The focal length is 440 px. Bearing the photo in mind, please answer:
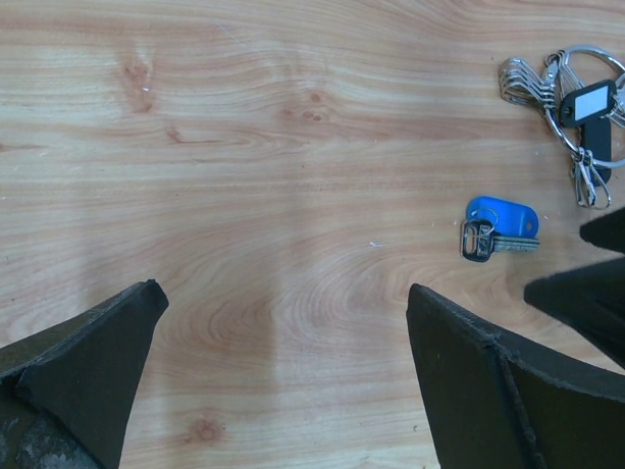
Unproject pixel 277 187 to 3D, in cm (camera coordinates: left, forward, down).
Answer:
(1.8, 22.6, -2.4)

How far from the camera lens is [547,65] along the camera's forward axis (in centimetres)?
29.5

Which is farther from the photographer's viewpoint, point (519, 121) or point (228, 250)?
point (519, 121)

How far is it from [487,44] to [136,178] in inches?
8.95

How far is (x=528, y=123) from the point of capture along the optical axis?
0.284 m

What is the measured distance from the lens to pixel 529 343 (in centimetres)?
10.0

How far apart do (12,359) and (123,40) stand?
0.595 ft

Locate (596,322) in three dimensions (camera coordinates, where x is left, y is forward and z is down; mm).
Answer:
(-136, 219, 43)

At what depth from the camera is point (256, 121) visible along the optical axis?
22.7 cm

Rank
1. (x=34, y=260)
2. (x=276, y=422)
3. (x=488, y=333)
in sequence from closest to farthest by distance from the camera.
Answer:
(x=488, y=333)
(x=34, y=260)
(x=276, y=422)

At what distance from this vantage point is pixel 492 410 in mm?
91

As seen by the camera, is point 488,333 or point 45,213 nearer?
point 488,333

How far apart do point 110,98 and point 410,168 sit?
6.34 inches

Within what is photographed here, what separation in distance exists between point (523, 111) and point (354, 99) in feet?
0.377

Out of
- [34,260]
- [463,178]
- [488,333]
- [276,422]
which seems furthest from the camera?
[463,178]

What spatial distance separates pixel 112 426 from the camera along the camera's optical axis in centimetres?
11.0

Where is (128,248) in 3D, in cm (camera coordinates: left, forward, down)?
(8.5, 19.9, 0.6)

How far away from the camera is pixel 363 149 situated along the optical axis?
0.244 meters

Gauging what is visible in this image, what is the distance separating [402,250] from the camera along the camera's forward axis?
0.800 ft

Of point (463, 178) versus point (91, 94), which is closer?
point (91, 94)

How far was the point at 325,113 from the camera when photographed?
0.240 meters

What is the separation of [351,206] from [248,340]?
0.088 m

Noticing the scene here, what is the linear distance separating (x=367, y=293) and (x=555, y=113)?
0.561ft
